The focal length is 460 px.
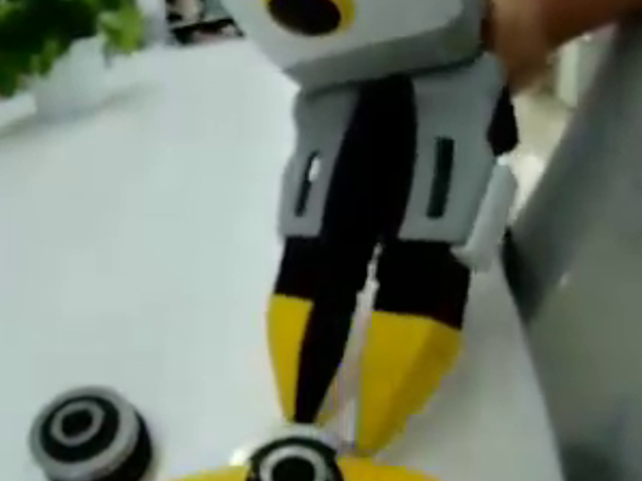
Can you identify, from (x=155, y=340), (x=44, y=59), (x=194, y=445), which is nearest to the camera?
(x=194, y=445)

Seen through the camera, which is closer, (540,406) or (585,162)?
(540,406)

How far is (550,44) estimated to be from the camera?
20.1 cm

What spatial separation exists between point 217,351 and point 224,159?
0.835ft

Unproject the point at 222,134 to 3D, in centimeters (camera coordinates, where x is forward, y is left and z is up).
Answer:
(48.7, 10.8, 11.8)

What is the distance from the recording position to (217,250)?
267mm

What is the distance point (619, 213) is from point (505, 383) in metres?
0.110

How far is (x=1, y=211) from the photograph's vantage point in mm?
344

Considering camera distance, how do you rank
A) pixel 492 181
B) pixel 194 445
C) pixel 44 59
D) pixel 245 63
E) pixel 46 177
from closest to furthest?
1. pixel 492 181
2. pixel 194 445
3. pixel 46 177
4. pixel 44 59
5. pixel 245 63

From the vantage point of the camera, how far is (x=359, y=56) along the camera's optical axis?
0.141 m

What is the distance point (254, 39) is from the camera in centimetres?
14.3

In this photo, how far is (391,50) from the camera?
0.134 metres

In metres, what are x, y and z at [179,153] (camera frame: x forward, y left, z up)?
(0.437, 0.141, 0.088)

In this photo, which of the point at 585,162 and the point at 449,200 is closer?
the point at 449,200

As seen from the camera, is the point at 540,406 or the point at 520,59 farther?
the point at 520,59

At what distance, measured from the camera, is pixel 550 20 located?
193 millimetres

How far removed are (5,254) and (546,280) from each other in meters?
0.357

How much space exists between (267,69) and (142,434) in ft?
2.850

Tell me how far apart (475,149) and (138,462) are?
0.148 meters

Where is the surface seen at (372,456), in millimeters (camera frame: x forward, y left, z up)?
(144, -19, -74)

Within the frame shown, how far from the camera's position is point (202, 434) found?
0.501ft

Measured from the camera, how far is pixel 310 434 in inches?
5.28

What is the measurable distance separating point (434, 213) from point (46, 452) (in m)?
0.148
